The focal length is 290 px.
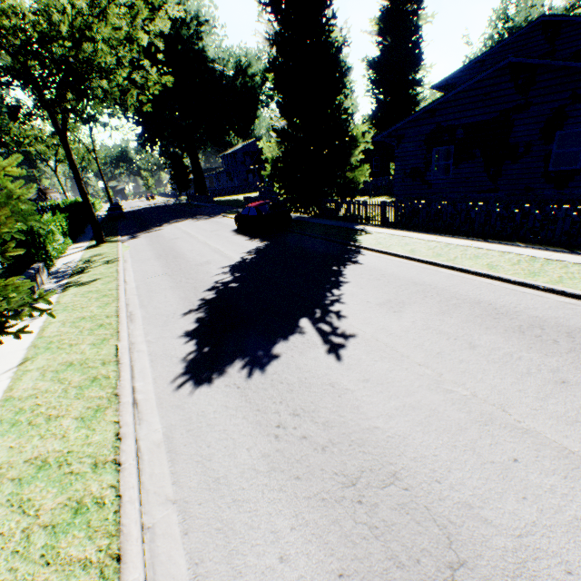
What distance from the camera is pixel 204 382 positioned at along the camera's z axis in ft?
16.9

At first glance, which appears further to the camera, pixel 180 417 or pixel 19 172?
pixel 19 172

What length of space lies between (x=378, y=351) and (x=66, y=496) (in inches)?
190

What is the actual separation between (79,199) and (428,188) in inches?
2559

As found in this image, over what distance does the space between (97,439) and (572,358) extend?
7309 mm

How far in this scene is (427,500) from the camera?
2.98 metres

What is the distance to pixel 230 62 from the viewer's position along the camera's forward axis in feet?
124

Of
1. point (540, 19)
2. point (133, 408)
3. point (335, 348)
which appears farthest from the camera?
point (540, 19)

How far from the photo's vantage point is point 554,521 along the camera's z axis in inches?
106

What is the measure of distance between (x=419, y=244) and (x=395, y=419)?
8.70 m

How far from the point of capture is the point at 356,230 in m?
14.8

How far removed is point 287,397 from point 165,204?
58833 millimetres

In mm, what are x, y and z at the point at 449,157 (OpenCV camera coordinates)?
(13043, -10887, 23781)

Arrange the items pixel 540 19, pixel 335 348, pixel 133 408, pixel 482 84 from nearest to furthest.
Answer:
pixel 133 408 < pixel 335 348 < pixel 482 84 < pixel 540 19

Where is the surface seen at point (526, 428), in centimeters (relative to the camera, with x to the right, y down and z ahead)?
(291, 171, 359)

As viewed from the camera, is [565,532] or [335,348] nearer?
[565,532]

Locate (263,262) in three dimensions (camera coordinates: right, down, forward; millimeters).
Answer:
(-1070, -1107, 11609)

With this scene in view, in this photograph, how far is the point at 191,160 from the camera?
50.7 m

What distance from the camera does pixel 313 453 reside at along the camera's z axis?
3623mm

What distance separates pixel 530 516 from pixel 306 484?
2.16m

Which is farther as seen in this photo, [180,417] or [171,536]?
[180,417]

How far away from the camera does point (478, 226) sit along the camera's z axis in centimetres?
1116

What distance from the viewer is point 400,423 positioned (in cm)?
388
